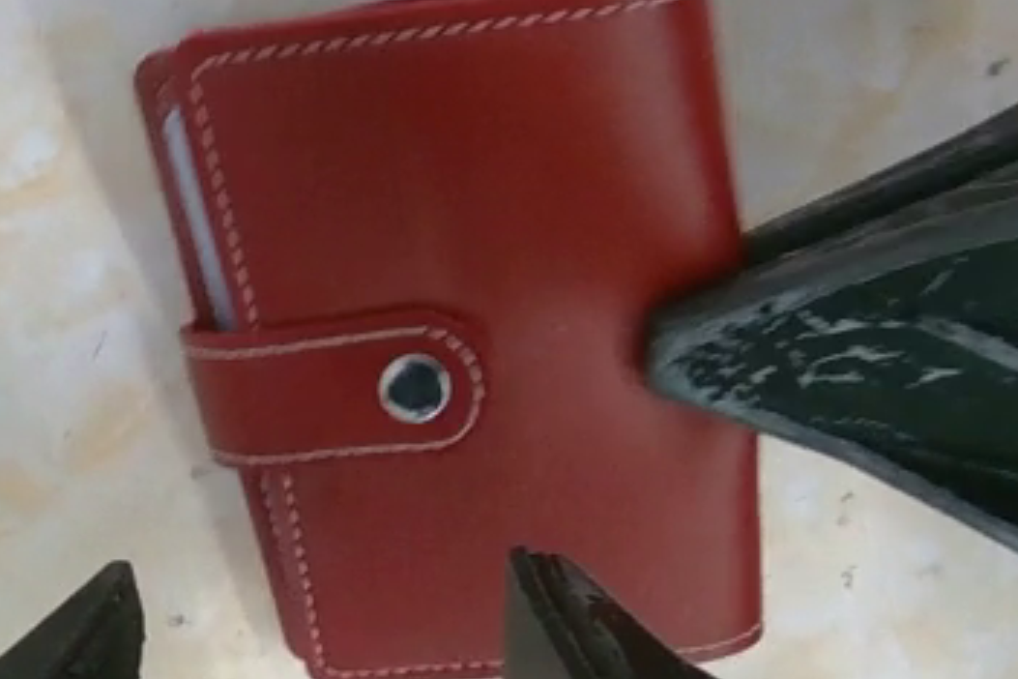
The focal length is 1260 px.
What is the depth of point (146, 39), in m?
0.197
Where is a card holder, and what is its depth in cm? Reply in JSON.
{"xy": [442, 155], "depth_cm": 16.0}
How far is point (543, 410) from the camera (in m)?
0.177
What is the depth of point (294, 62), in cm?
15.7
